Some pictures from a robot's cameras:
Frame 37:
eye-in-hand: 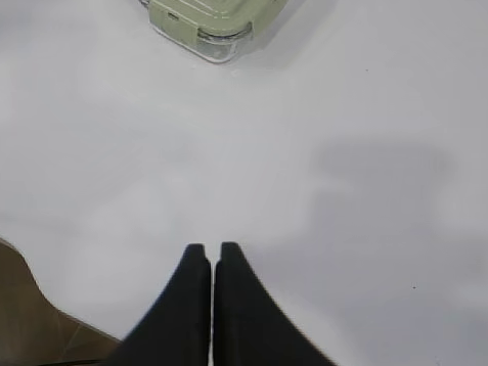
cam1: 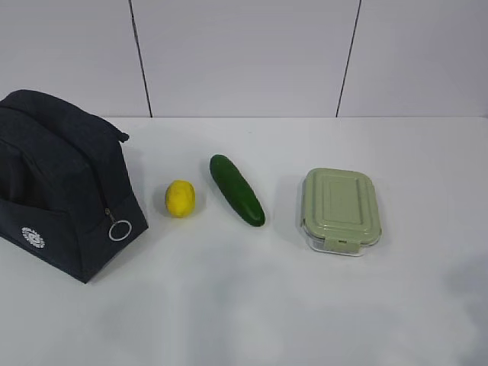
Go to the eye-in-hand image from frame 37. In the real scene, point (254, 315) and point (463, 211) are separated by 13.1 inches, point to point.
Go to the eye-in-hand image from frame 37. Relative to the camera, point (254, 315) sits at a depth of 3.4 inches.
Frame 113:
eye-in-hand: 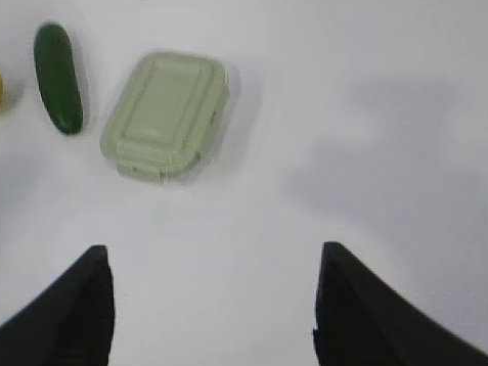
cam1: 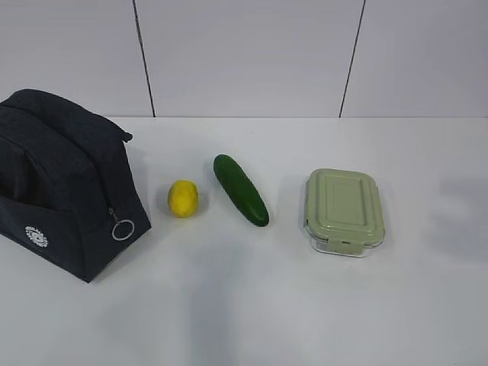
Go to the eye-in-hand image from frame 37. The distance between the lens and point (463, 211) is 14.9 inches.
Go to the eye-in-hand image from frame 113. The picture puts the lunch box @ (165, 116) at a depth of 19.2 inches.
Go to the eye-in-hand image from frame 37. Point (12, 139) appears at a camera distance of 14.4 inches.
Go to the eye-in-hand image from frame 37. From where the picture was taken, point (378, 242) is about 14.2 inches away.
